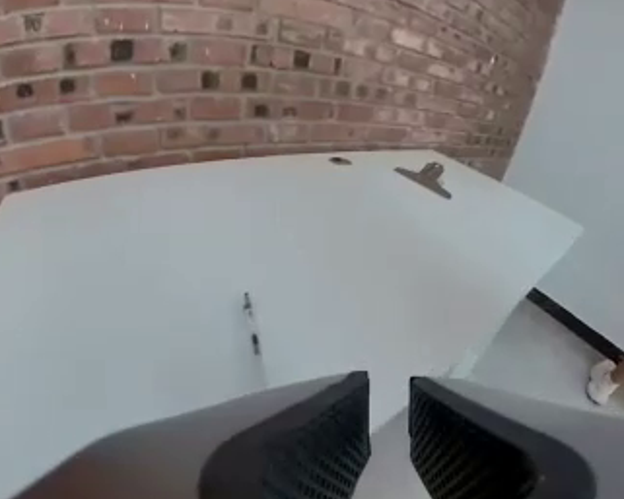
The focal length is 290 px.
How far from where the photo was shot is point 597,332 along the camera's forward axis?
1.107 meters

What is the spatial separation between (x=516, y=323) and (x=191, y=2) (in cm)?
179.3

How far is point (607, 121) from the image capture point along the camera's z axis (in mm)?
871

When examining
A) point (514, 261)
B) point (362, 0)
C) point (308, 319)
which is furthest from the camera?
point (362, 0)

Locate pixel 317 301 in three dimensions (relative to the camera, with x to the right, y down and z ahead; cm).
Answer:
(0.6, 6.1, 34.4)

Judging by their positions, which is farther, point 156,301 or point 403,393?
point 156,301

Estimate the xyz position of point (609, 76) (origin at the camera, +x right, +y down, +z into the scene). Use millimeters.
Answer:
(1346, -832, 795)

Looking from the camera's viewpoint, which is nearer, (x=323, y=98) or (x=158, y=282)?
(x=158, y=282)

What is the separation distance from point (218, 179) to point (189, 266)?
0.877ft

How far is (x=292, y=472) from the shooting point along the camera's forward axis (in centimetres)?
7.0

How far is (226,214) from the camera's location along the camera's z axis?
0.485m

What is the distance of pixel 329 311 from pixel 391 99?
0.740 metres

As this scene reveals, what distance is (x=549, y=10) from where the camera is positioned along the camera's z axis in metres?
0.843

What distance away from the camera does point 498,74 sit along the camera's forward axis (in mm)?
950

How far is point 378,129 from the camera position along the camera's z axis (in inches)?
33.37

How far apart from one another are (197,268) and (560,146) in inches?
66.30

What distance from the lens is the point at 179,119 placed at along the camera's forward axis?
594 millimetres

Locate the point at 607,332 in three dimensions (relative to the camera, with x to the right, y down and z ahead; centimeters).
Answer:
(155.1, 49.3, 105.7)

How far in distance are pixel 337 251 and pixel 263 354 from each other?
19.4 cm

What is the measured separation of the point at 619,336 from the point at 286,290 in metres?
1.799

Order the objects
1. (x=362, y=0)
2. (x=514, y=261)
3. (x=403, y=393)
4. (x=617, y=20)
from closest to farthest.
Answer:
(x=403, y=393) → (x=514, y=261) → (x=362, y=0) → (x=617, y=20)

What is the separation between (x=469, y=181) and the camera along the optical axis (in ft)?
2.477

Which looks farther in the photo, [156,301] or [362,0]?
[362,0]
